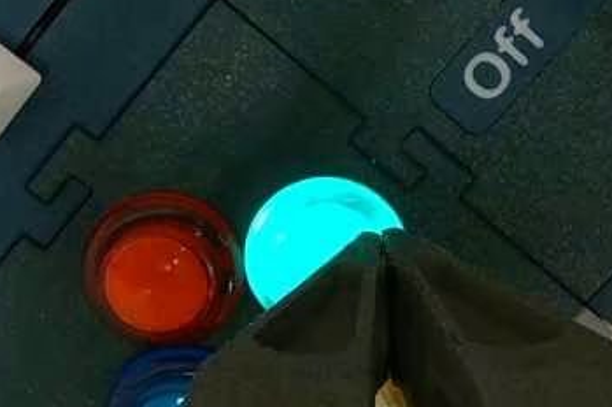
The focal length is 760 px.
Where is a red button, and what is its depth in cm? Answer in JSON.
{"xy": [160, 253], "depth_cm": 14.6}
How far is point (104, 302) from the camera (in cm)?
14.9
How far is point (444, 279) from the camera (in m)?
0.110
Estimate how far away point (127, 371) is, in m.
0.159
